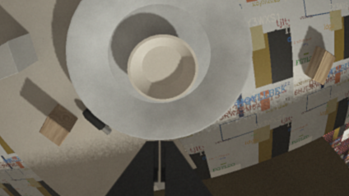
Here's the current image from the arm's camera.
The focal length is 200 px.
> which closer to fingertip, the bowl near (162, 67) or the cube near (57, 124)
the bowl
> I need the approach-axis distance from the fingertips to the block near (319, 65). (Unit: millimetres)
111 mm
> Side of the block near (319, 65) with respect to the end effector: left or right?
right
